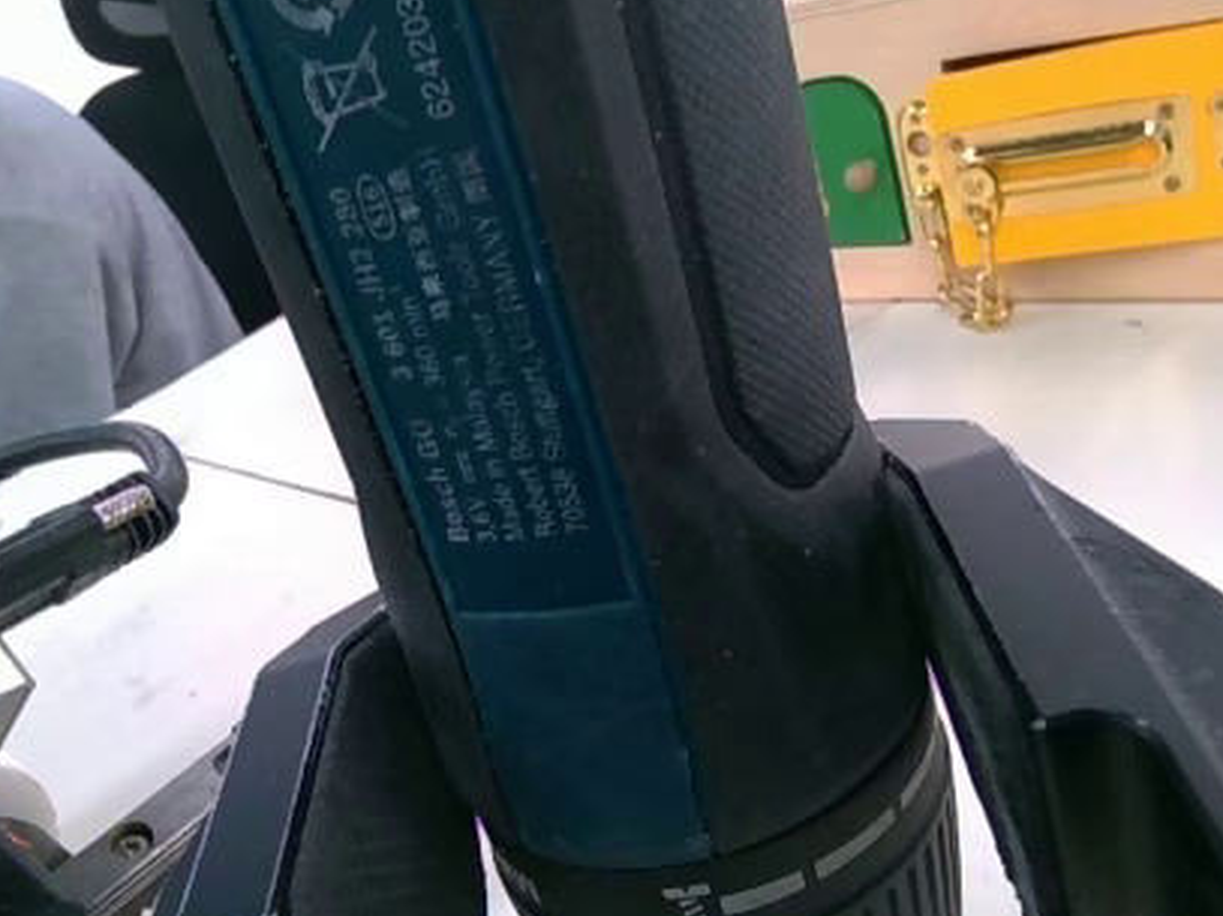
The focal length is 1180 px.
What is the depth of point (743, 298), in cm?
6.6
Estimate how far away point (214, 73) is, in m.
0.063
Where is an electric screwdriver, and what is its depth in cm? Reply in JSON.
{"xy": [476, 16], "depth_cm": 5.8}
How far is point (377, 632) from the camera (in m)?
0.083
